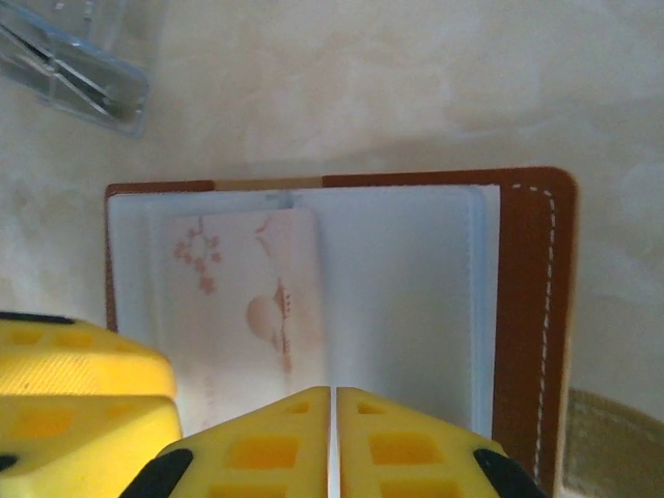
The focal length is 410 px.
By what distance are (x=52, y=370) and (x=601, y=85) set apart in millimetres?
146

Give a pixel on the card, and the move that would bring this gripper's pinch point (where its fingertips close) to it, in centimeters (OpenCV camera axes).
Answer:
[244,289], offset (-2.6, -2.5, 2.6)

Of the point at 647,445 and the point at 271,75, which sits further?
the point at 271,75

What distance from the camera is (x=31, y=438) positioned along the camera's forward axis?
0.078 meters

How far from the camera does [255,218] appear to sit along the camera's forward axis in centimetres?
11.5

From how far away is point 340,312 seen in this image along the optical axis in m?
0.106

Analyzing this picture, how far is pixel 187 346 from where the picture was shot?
0.133 m

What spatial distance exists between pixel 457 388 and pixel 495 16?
3.36 inches

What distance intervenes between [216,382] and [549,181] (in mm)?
109

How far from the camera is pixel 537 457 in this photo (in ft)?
0.308

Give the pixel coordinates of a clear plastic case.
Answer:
(62, 62)

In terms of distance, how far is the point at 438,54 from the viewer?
3.80 inches

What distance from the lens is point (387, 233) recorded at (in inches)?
3.88

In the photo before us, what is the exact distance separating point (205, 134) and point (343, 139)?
0.167 ft

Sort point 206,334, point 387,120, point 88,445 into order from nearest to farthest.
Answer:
point 88,445 < point 387,120 < point 206,334

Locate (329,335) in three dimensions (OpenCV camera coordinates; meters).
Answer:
(-0.001, 0.022, 0.109)

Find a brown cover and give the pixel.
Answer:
(530,310)

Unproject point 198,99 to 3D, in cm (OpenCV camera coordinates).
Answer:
(-4.4, -5.1, 13.4)

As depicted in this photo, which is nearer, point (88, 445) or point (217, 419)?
point (88, 445)

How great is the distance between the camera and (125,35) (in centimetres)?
14.3
